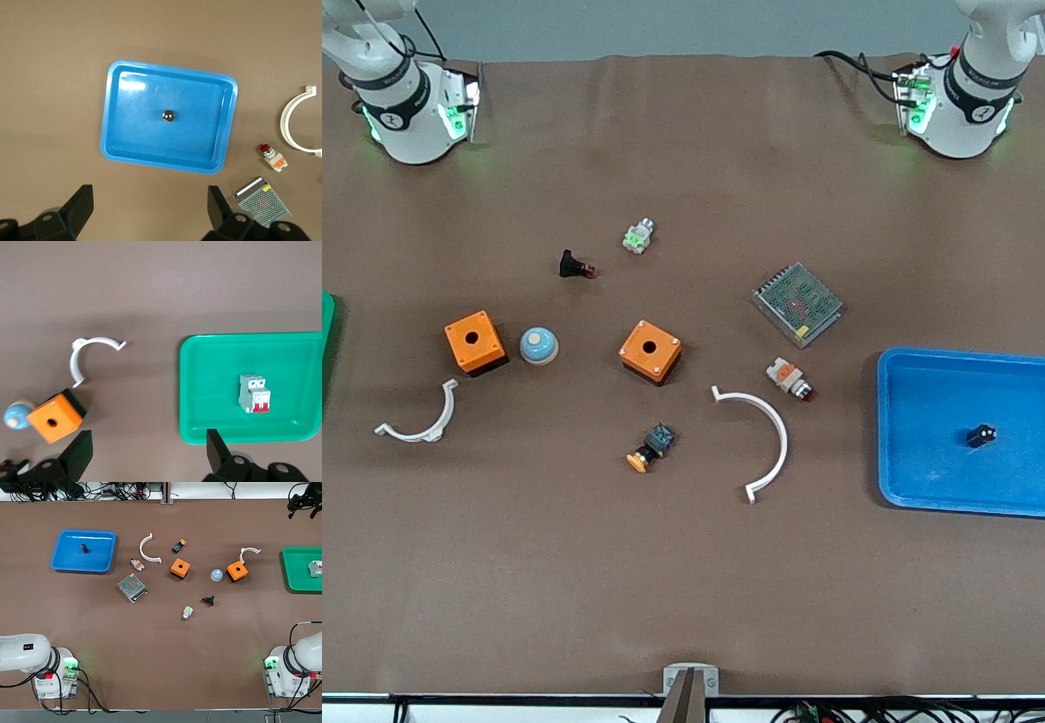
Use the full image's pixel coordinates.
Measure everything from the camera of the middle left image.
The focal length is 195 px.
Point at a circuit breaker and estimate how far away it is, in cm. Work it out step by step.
Position in the image: (254, 393)
Opposite edges: (254, 374), (254, 412)
Span in pixels = 412 - 374 = 38 px
Physical span: about 8.1 cm
Depth = focal length * physical span / span in pixels = 195 * 8.1 / 38 = 41.6 cm
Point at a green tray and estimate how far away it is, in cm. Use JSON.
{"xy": [201, 391], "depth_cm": 45.2}
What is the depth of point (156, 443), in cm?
49.5
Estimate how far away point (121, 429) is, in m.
0.48
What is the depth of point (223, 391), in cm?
45.3
